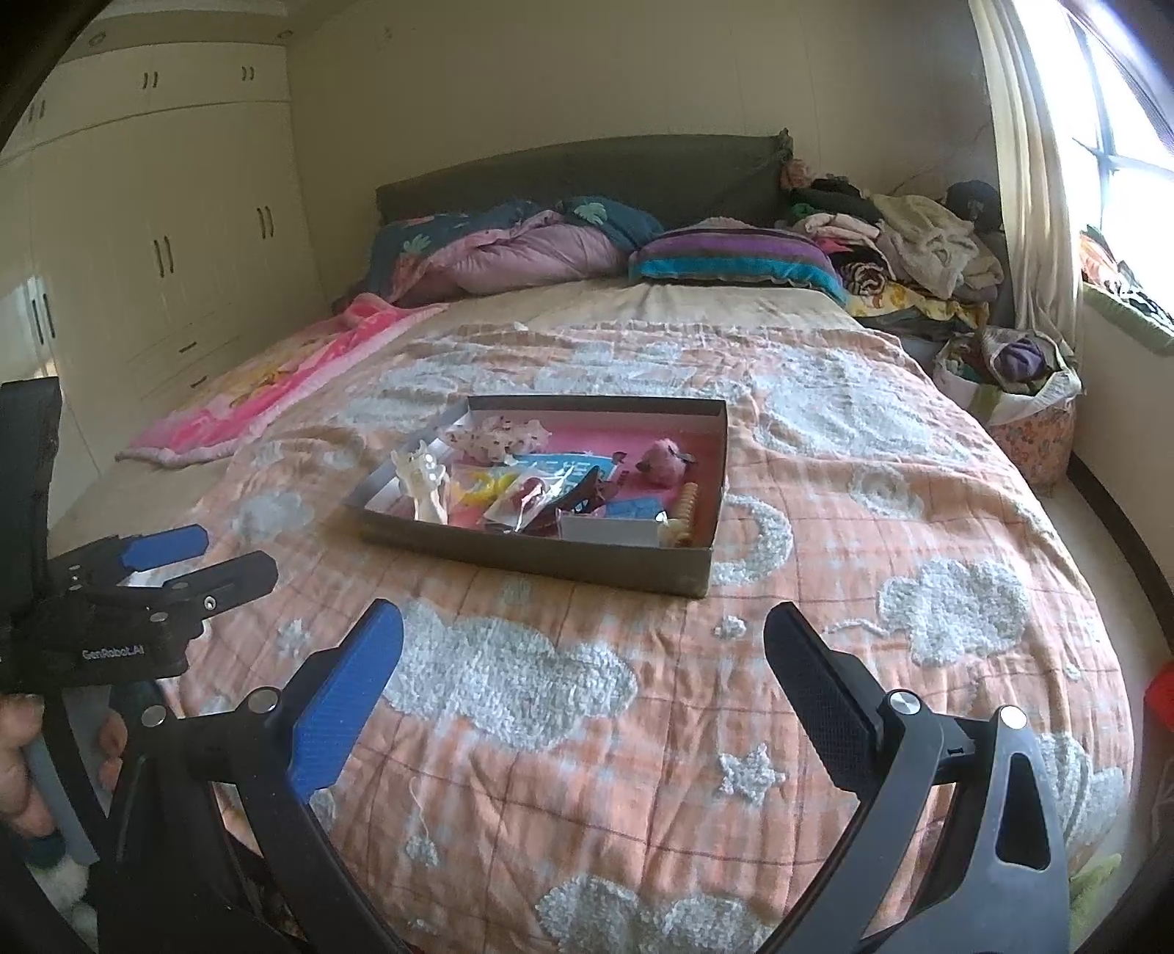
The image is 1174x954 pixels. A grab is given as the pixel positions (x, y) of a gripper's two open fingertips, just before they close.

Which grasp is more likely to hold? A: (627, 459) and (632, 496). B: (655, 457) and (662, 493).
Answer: B

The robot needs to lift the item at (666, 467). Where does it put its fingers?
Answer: [[624, 484], [695, 466]]

